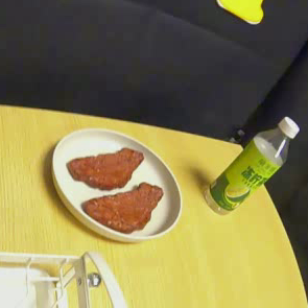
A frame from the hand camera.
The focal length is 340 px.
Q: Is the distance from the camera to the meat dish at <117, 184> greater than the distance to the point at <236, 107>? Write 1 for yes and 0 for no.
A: 0
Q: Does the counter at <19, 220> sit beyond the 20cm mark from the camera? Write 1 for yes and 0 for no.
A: 1
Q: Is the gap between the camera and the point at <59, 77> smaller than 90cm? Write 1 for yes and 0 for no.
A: 1
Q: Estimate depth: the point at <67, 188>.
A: 17.3in
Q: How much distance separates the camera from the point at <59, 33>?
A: 20.8in
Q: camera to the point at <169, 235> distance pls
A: 19.1in
